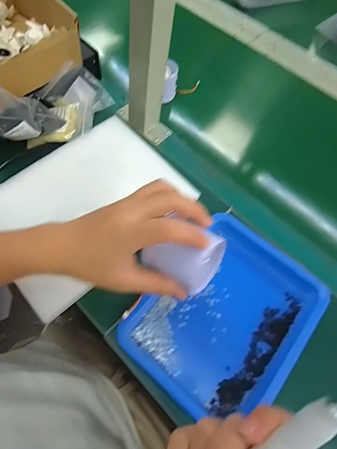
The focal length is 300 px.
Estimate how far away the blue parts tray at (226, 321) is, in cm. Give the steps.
Endpoints: (288, 256), (167, 392)
Real size ≈ 22.2 cm
Size in pixels = sqrt((288 - 167)^2 + (392 - 256)^2) = 182 px
Depth = focal length * real size / size in pixels = 300 * 22.2 / 182 = 36.6 cm
